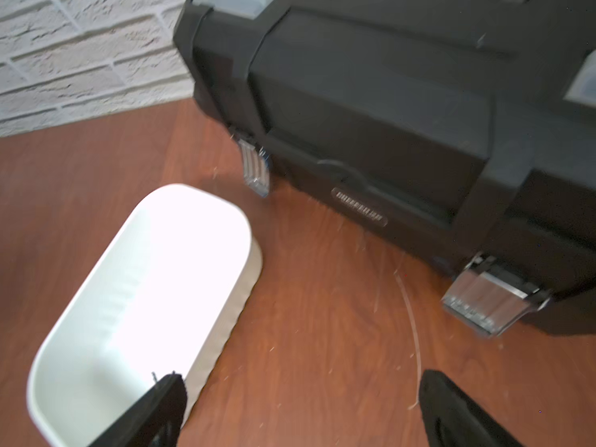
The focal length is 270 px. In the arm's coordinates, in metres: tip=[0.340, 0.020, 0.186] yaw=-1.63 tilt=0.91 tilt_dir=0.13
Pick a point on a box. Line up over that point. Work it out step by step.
Box: pixel (224, 316)
Where the gripper would land: (352, 375)
Offset right in the picture ≈ -0.109 m
Offset up in the picture ≈ 0.046 m
Picture right, in the arm's axes = (cos(yaw), sin(yaw)) = (cos(-1.63), sin(-1.63)) = (-0.059, -0.998)
Picture up, in the arm's axes = (-sin(yaw), cos(yaw)) = (0.998, -0.059)
Move = offset right × picture right + offset up × picture up = -0.109 × (-0.059, -0.998) + 0.046 × (0.998, -0.059) = (0.052, 0.106) m
Target = tip + move = (0.340, 0.020) + (0.052, 0.106) = (0.392, 0.126) m
Length of the move = √(0.052² + 0.106²) = 0.118 m
Lined up before moving (within 0.02 m)? 0.118 ≥ 0.02, so no
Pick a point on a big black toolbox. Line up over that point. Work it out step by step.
Big black toolbox: pixel (431, 124)
Where the gripper would land: (352, 375)
Offset right in the picture ≈ 0.061 m
Offset up in the picture ≈ 0.108 m
Picture right, in the arm's axes = (cos(yaw), sin(yaw)) = (cos(-1.63), sin(-1.63)) = (-0.059, -0.998)
Picture up, in the arm's axes = (-sin(yaw), cos(yaw)) = (0.998, -0.059)
Move = offset right × picture right + offset up × picture up = 0.061 × (-0.059, -0.998) + 0.108 × (0.998, -0.059) = (0.104, -0.067) m
Target = tip + move = (0.340, 0.020) + (0.104, -0.067) = (0.444, -0.047) m
Length of the move = √(0.104² + (-0.067)²) = 0.124 m
Lined up before moving (within 0.02 m)? 0.124 ≥ 0.02, so no
